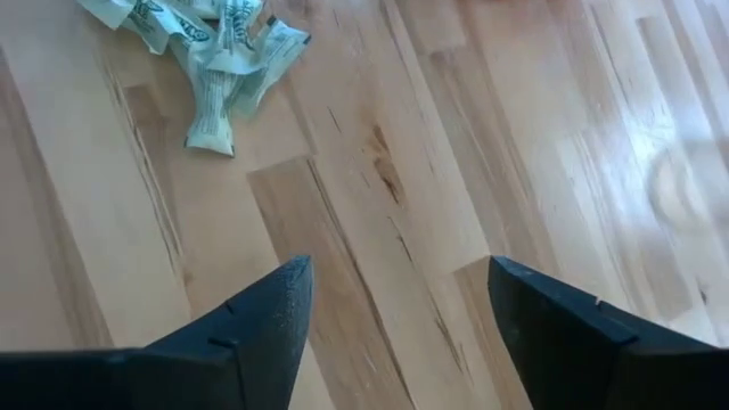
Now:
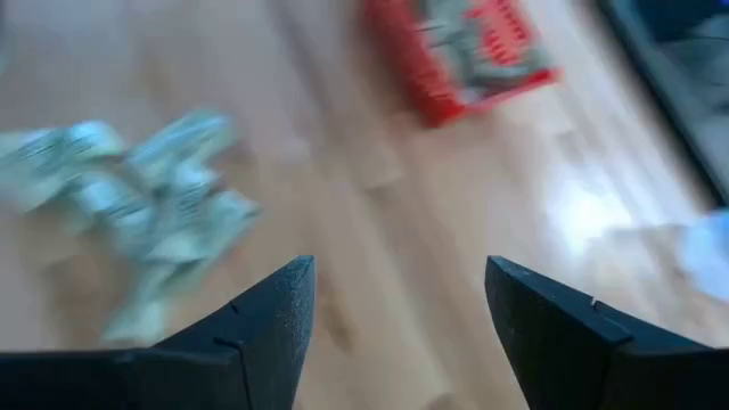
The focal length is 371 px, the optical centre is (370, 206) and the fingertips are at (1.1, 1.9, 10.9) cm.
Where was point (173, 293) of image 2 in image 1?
[236, 116]
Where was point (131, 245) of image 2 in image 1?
[196, 61]
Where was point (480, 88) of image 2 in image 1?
out of view
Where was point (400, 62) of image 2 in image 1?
out of view
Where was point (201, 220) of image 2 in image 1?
[256, 43]
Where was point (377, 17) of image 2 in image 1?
out of view
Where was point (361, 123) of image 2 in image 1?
out of view
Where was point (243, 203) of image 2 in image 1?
[297, 31]
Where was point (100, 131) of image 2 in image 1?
out of view
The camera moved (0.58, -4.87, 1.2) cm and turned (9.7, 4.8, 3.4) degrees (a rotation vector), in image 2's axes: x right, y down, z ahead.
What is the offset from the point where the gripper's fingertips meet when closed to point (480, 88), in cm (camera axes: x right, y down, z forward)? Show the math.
In image 1: out of view, so can't triangulate
Depth by eye ≈ 26.8 cm
Right of the camera = (x - centre x) * depth / focal length = (480 - 370) * 26.8 / 371 = 7.9 cm
Down from the camera = (y - centre y) * depth / focal length = (88 - 206) * 26.8 / 371 = -8.5 cm
From the fingertips = (right, down, depth) - fingertips = (7.9, -8.5, 26.8) - (1.1, 1.9, 10.9) = (6.8, -10.4, 15.9) cm
Between the fingers? no
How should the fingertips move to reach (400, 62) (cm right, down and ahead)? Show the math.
In image 1: out of view, so can't triangulate
Depth by eye ≈ 29.5 cm
Right of the camera ≈ 2.4 cm
Down from the camera ≈ -11.6 cm
From the fingertips = (right, down, depth) - fingertips = (2.4, -11.6, 29.5) - (1.1, 1.9, 10.9) = (1.3, -13.5, 18.6) cm
Between the fingers? no
